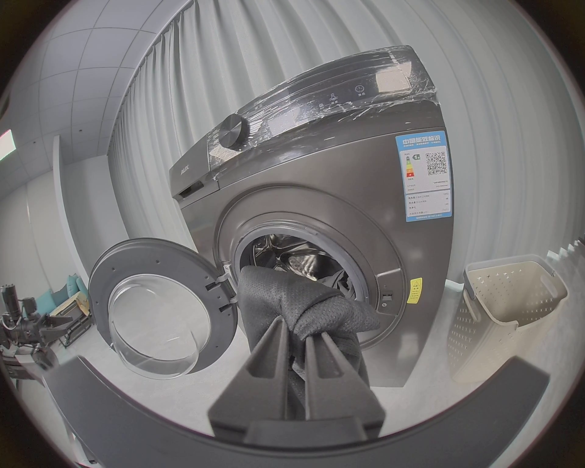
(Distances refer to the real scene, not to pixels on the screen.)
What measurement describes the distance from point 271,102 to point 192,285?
43.3 cm

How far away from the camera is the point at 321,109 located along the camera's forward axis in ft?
0.551

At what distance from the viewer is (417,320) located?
0.230 meters

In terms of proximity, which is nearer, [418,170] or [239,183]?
[418,170]

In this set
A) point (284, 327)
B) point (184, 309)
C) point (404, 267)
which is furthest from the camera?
point (184, 309)

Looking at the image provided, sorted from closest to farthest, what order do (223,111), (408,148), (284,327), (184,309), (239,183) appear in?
(284,327) < (408,148) < (239,183) < (184,309) < (223,111)

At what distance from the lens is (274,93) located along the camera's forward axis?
19.1 centimetres

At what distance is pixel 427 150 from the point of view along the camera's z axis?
14.2cm

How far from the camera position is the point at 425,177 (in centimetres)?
15.6

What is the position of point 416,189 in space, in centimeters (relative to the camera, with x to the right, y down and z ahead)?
(15.7, -5.7, 16.6)

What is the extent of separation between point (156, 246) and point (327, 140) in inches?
16.70

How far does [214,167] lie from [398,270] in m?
0.373

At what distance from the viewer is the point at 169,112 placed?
896 millimetres

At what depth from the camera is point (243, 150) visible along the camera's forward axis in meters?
0.234

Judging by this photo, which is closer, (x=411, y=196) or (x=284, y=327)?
(x=284, y=327)

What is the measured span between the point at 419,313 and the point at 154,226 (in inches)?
99.56

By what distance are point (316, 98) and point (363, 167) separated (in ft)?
0.367

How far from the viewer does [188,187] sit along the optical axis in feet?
1.095

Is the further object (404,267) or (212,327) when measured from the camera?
(212,327)

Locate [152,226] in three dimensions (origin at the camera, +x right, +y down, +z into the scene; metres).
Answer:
(-1.880, -0.096, 1.680)

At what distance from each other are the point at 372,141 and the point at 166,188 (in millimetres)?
1724

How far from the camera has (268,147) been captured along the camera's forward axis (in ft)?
0.725

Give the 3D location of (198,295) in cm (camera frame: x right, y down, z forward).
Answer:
(-25.1, 16.4, 36.3)
